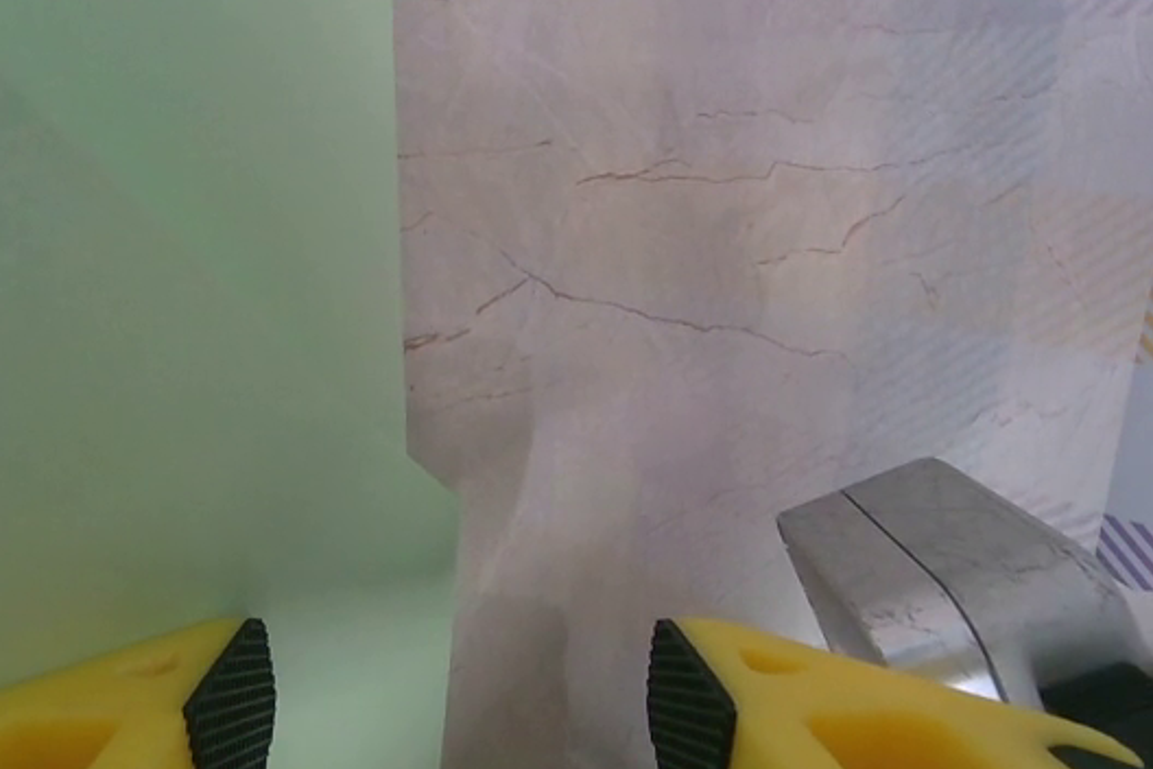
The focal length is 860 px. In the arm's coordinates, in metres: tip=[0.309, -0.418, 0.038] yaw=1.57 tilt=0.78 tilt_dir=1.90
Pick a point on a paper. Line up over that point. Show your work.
Paper: at (86, 389)
Going straight down, the gripper lands at: (363, 604)
Error right in the image ~ -0.030 m
Error up in the image ~ 0.033 m
Image right, in the arm's axes = (cos(yaw), sin(yaw)) = (cos(1.57), sin(1.57)) = (0.001, 1.000)
Image up, in the arm's axes = (-sin(yaw), cos(yaw)) = (-1.000, 0.001)
Move = error right * image right + error up * image up = -0.030 * (0.001, 1.000) + 0.033 * (-1.000, 0.001) = (-0.033, -0.030) m
Goal = tip + move = (0.309, -0.418) + (-0.033, -0.030) = (0.276, -0.448) m
Distance to move = sqrt((-0.033)**2 + (-0.030)**2) = 0.045 m
Lined up to begin with (within 0.02 m)? 0.045 >= 0.02, so no
